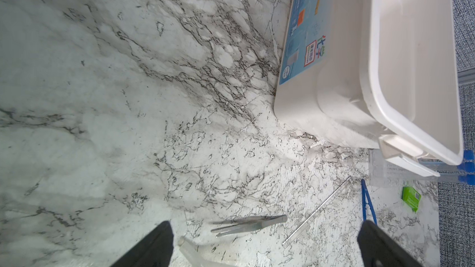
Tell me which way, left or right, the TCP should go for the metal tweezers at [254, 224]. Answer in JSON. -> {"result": "left"}
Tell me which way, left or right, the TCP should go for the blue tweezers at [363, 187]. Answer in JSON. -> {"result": "right"}
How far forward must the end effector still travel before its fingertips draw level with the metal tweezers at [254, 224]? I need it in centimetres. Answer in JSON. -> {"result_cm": 12}
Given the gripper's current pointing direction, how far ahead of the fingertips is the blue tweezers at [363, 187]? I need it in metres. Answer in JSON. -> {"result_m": 0.25}
